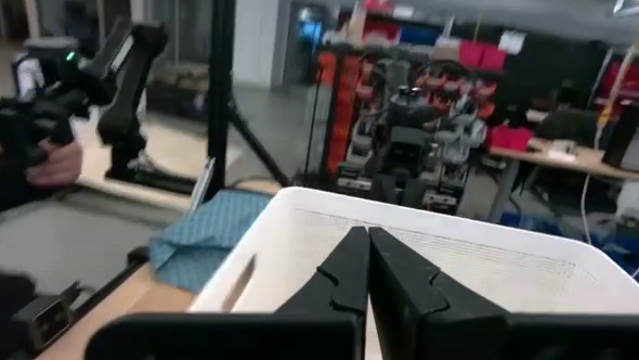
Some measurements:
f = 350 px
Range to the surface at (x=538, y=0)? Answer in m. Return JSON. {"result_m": 3.78}
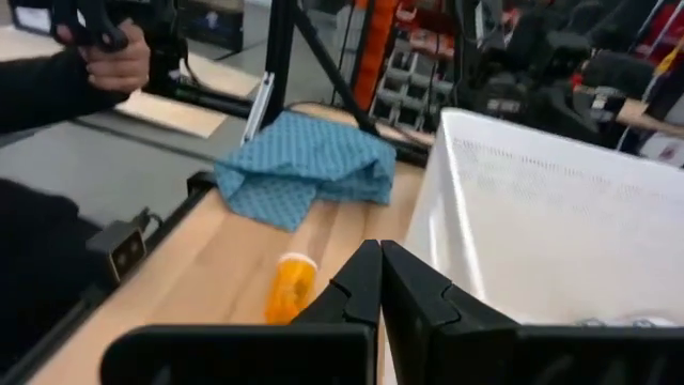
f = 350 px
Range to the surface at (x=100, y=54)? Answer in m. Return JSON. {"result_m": 0.49}
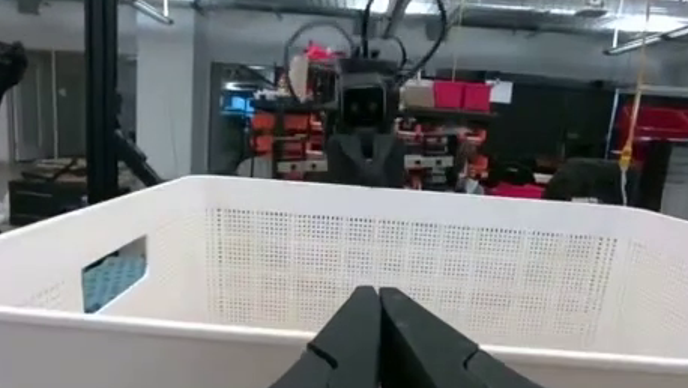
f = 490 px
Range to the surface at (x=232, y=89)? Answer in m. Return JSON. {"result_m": 5.24}
